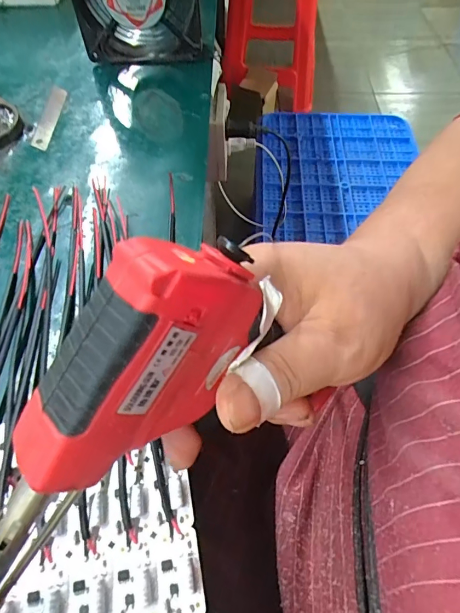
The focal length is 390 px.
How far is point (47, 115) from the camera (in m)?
0.373
